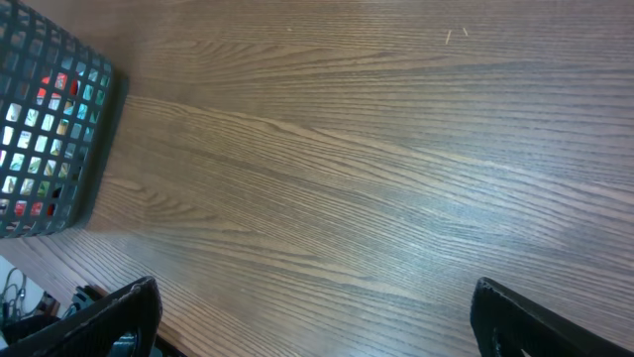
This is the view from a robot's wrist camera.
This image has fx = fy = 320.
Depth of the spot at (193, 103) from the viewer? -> Roughly 563 mm.
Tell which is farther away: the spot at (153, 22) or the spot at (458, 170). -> The spot at (153, 22).
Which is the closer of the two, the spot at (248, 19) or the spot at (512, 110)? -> The spot at (512, 110).
